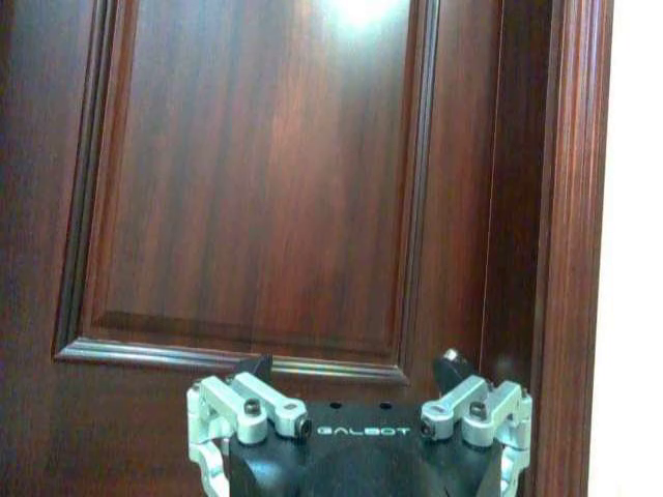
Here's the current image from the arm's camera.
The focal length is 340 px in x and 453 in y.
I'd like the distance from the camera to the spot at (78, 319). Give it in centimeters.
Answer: 39.0 centimeters
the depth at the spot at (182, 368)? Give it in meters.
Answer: 0.413 meters
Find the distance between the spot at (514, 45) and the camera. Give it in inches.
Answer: 19.9 inches
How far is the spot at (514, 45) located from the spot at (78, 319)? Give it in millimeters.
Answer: 654 millimeters
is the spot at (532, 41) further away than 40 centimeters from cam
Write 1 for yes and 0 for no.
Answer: 1
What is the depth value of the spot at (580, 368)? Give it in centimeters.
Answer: 41.4 centimeters
